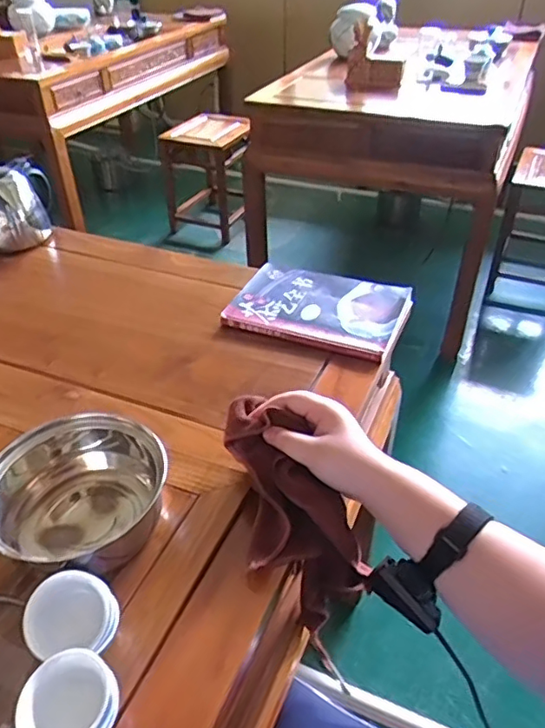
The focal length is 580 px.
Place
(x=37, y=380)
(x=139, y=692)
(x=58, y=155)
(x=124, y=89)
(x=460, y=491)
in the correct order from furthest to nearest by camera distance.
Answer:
1. (x=124, y=89)
2. (x=58, y=155)
3. (x=460, y=491)
4. (x=37, y=380)
5. (x=139, y=692)

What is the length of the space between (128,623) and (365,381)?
16.00 inches

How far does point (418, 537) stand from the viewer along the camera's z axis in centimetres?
52.0

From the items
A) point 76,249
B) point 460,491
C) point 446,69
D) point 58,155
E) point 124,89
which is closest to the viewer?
point 76,249

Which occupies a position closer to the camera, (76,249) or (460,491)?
(76,249)

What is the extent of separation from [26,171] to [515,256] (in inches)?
79.28

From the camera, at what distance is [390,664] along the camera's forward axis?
1210 millimetres

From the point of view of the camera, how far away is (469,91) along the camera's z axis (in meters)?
1.901

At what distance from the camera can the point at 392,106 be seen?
5.963 feet

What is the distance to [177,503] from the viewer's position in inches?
22.96

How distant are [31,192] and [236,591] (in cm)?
82.1

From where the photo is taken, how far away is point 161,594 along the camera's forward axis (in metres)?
0.510

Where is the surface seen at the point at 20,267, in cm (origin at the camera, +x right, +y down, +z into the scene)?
(-44.3, -17.0, 101.5)

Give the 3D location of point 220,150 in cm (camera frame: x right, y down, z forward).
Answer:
(-22.4, -92.3, 250.3)

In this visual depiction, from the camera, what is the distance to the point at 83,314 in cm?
88.7

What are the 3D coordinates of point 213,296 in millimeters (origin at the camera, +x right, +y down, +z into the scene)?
(-93, -105, 903)

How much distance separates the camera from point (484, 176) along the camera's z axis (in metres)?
1.670

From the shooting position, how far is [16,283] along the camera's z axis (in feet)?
3.217

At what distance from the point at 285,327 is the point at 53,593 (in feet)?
1.542

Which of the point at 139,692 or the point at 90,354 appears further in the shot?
the point at 90,354

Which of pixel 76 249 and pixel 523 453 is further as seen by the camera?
pixel 523 453

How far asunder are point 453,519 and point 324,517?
116 mm

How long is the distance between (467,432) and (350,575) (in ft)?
4.189
